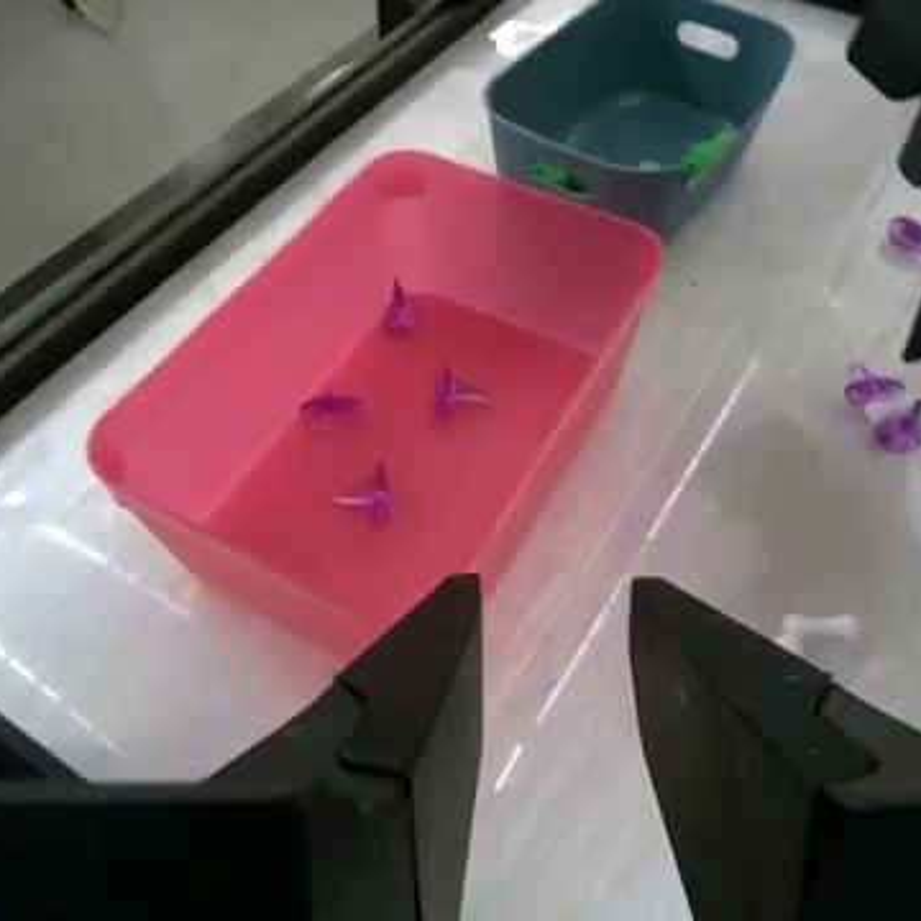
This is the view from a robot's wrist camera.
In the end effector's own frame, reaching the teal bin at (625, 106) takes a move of 6.7 centimeters to the right, 8.8 centimeters up and 40.3 centimeters forward.
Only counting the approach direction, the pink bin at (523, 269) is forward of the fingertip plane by 25.7 centimeters.
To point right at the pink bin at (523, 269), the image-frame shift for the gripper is up.
